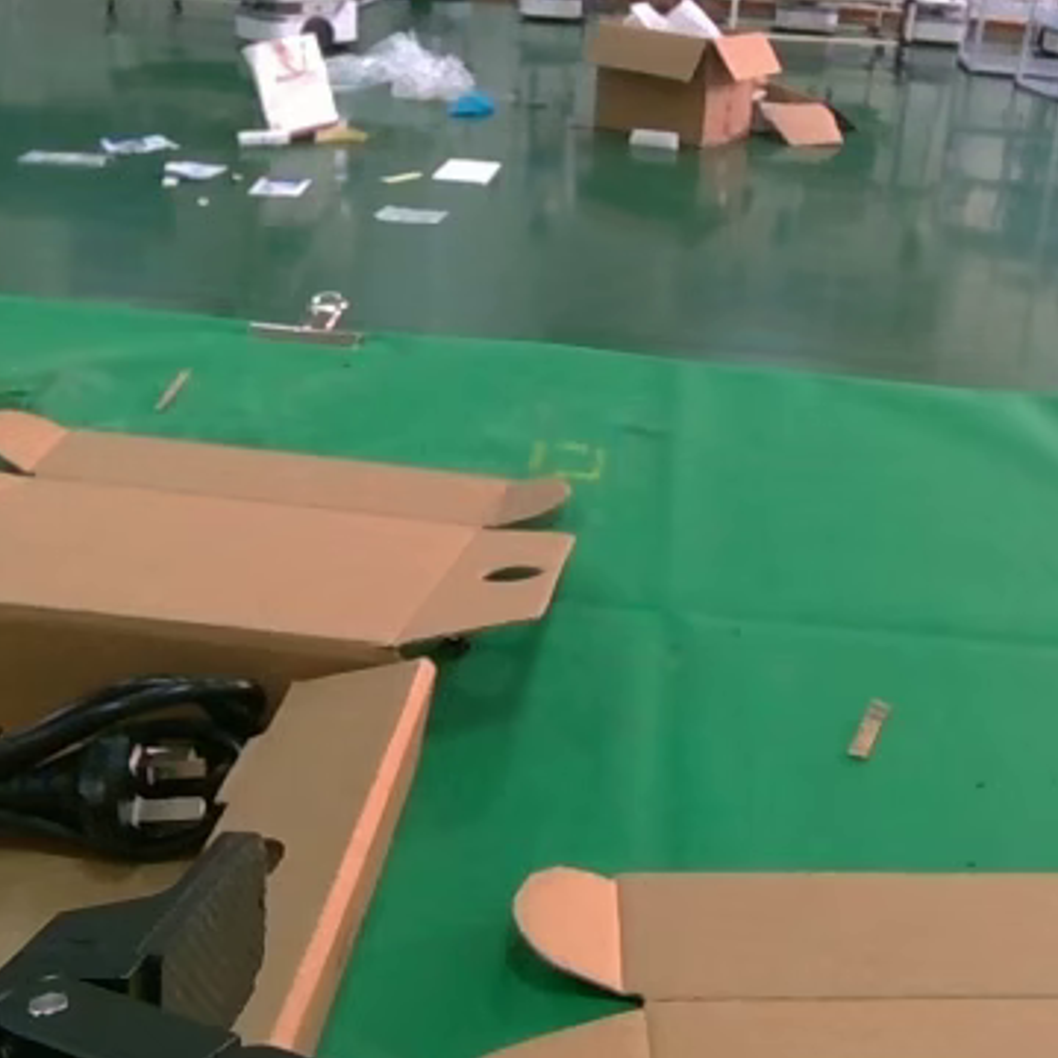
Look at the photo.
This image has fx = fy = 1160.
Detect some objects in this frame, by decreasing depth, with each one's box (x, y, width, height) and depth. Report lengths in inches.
white plastic bag: [326, 32, 150, 68], 188.8 in
white paper sheet: [432, 159, 68, 26], 148.6 in
metal binder clip: [250, 291, 114, 56], 31.2 in

